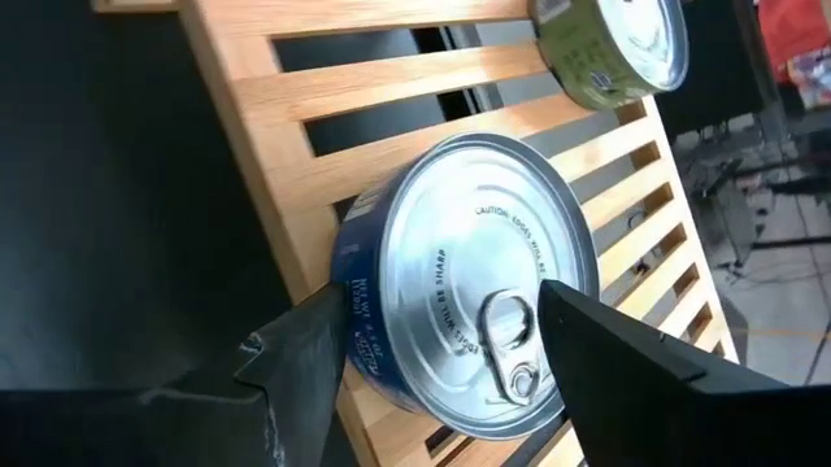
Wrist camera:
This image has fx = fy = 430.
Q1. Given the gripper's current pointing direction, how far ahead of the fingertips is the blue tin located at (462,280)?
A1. about 0.012 m

